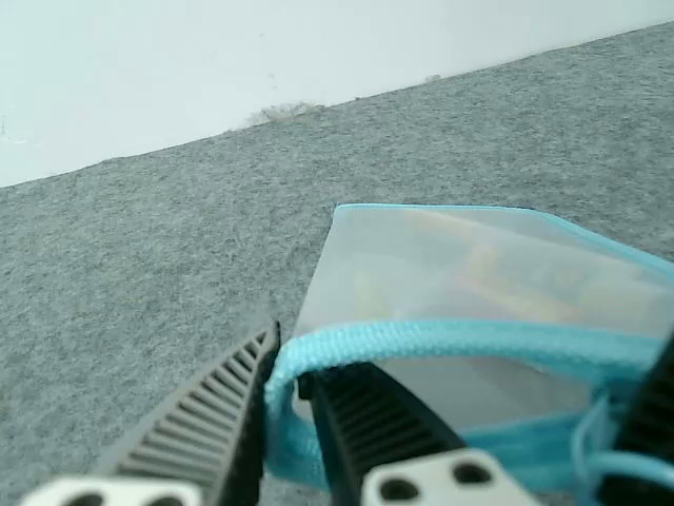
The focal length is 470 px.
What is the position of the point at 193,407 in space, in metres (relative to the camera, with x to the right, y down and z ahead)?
(-0.028, 0.030, 0.093)

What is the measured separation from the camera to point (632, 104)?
0.361 m

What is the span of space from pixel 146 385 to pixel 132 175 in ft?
0.642

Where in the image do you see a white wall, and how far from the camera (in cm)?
(211, 64), 37.3 cm

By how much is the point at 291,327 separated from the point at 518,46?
36.1 cm

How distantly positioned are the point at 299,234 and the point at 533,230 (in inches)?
5.37

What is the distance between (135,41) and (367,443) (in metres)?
0.358

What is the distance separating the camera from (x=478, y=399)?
0.211 metres

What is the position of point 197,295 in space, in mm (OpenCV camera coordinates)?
(-78, 25, 270)

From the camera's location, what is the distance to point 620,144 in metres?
0.329

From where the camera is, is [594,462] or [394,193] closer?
[594,462]

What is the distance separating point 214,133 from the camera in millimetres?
399

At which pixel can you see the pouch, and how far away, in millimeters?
(462, 278), 238 millimeters

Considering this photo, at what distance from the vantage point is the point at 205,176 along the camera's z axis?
14.05 inches

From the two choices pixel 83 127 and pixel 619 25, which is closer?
pixel 83 127

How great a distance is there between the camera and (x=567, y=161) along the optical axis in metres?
0.323

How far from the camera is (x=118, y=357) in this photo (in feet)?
0.805

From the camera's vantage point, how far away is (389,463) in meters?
0.080
